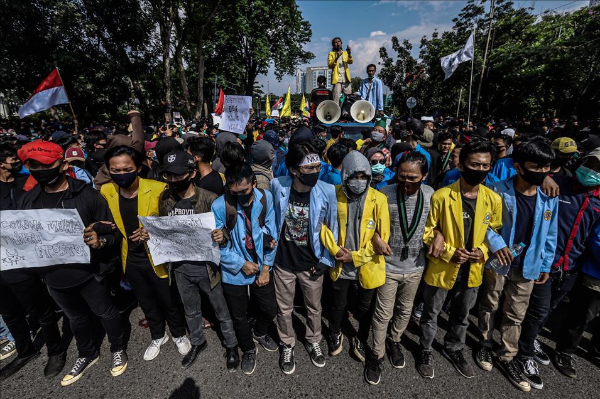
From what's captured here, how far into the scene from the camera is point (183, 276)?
283 cm

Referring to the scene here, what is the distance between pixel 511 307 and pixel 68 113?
3680cm

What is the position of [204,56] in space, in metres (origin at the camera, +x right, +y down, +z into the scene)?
(-9.03, -13.57, 26.59)

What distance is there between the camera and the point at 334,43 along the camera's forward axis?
33.0ft

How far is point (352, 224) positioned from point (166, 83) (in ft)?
67.5

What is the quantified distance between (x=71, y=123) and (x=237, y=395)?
2569cm

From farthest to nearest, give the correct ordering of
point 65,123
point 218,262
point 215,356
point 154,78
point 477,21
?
1. point 154,78
2. point 477,21
3. point 65,123
4. point 215,356
5. point 218,262

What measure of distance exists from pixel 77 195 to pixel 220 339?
2.21 meters

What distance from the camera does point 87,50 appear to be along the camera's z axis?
2047 centimetres

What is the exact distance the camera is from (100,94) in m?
22.5

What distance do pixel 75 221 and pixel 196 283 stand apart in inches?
47.0

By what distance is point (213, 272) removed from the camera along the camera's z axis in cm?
277

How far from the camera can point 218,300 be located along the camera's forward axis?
9.41 feet

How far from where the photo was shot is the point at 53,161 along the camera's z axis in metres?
2.37

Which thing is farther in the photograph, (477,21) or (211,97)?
(211,97)

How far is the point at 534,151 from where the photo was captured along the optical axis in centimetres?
246

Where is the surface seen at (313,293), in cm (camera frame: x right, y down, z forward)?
(13, 96, 286)

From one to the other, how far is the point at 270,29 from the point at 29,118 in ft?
74.9

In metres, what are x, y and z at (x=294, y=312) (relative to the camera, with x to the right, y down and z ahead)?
(-0.07, 1.58, 3.91)

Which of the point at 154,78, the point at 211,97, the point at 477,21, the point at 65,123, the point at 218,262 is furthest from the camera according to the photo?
the point at 211,97

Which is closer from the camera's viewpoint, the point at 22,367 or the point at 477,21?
the point at 22,367

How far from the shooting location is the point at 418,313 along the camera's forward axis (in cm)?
382
